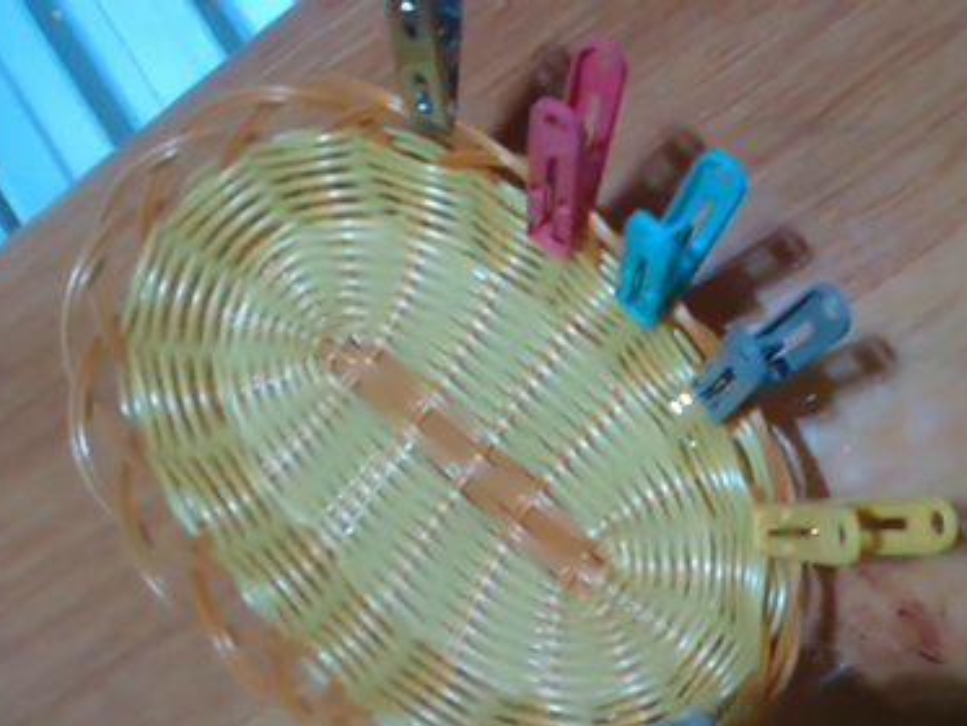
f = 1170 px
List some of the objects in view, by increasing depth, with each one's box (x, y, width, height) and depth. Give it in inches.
yellow clothespin: [752, 498, 207, 67]; 9.1 in
cyan clothespin: [692, 285, 158, 138]; 9.5 in
cyan clothespin: [617, 150, 130, 177]; 9.7 in
pink clothespin: [526, 39, 101, 218]; 10.0 in

